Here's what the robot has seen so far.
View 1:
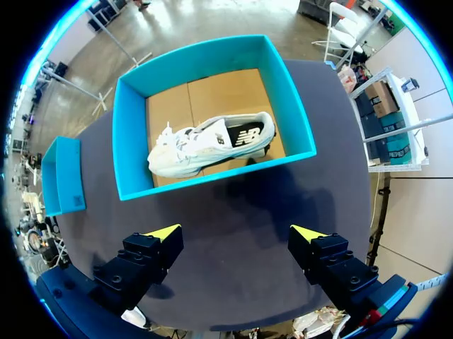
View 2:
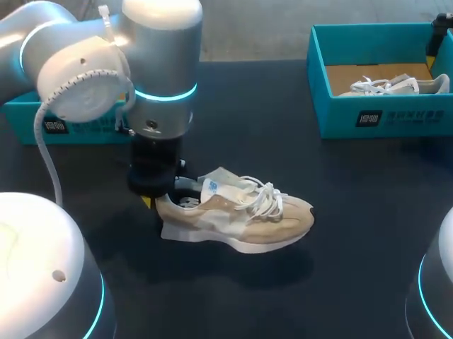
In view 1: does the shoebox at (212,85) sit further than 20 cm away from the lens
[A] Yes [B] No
A
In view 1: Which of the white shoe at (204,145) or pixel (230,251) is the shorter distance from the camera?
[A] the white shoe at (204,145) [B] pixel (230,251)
A
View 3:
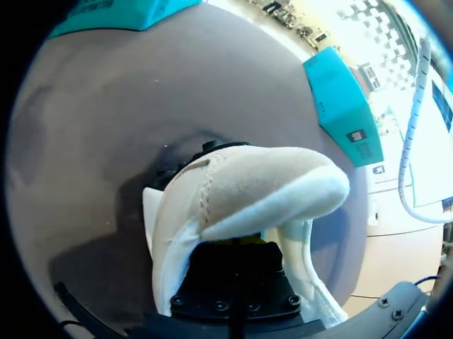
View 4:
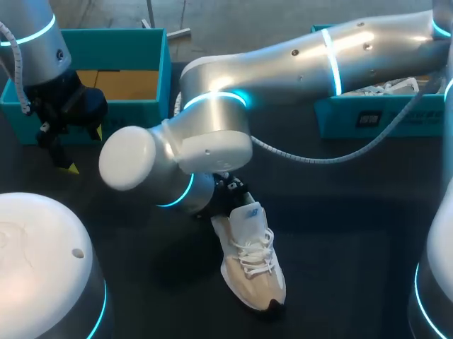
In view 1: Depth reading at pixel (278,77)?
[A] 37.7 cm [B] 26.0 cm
B
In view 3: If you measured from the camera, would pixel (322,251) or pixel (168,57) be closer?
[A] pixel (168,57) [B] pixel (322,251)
A
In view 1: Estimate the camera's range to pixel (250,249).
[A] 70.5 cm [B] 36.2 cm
B
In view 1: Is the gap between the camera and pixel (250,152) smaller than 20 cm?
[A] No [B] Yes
A
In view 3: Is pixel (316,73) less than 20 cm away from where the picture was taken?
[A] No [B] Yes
A
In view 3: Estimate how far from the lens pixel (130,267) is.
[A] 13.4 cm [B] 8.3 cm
B
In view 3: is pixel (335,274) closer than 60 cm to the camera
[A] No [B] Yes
B
